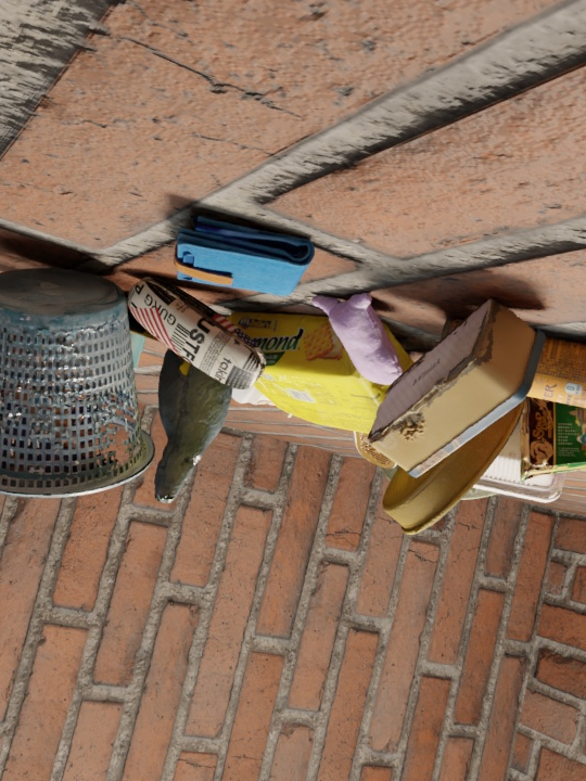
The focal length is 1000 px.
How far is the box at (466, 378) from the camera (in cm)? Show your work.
Opposite edges: (374, 457), (528, 324)
Real size ≈ 17.4 cm
Size in the image = sqrt((528 - 374)^2 + (457 - 324)^2) = 203 px
Depth = focal length * real size / size in the image = 1000 * 17.4 / 203 = 85.7 cm
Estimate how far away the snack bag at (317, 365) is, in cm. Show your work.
Opposite edges: (229, 318), (386, 391)
Real size ≈ 19.3 cm
Size in the image = sqrt((386 - 229)^2 + (391 - 318)^2) = 173 px
Depth = focal length * real size / size in the image = 1000 * 19.3 / 173 = 111.6 cm
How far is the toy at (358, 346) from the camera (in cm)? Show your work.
Opposite edges: (325, 296), (386, 388)
Real size ≈ 10.6 cm
Size in the image = sqrt((386 - 325)^2 + (388 - 296)^2) = 110 px
Depth = focal length * real size / size in the image = 1000 * 10.6 / 110 = 96.4 cm
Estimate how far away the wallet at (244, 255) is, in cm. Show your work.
Opposite edges: (176, 240), (311, 262)
Real size ≈ 11.2 cm
Size in the image = sqrt((311 - 176)^2 + (262 - 240)^2) = 137 px
Depth = focal length * real size / size in the image = 1000 * 11.2 / 137 = 81.8 cm
